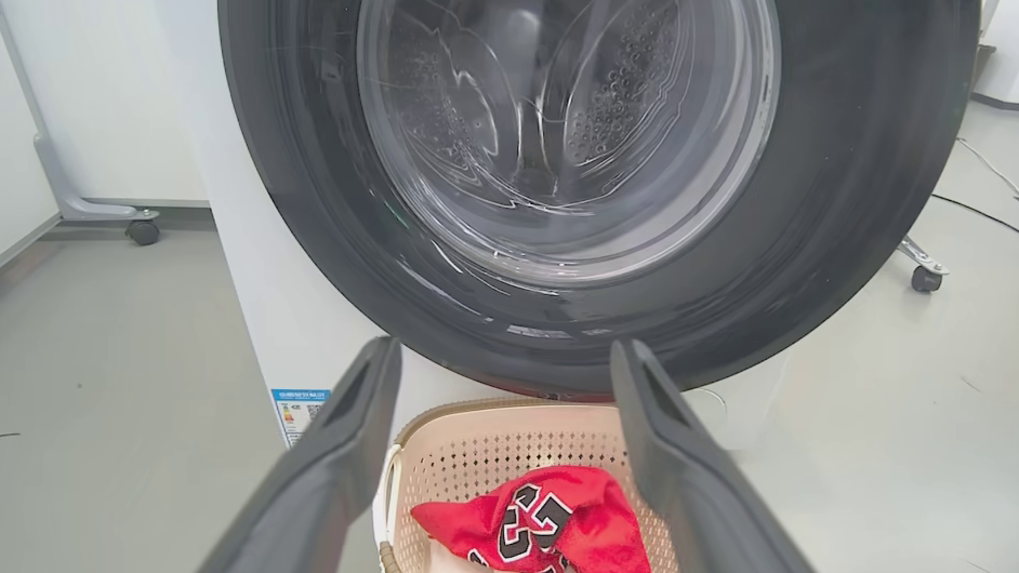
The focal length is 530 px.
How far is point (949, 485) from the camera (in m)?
0.674
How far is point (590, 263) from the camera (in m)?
0.494
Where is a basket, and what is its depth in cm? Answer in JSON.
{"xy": [475, 442], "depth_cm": 58.1}
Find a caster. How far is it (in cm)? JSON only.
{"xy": [143, 231], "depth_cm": 115.0}
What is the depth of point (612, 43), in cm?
43.4
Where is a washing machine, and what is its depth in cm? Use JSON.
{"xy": [571, 107], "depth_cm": 46.4}
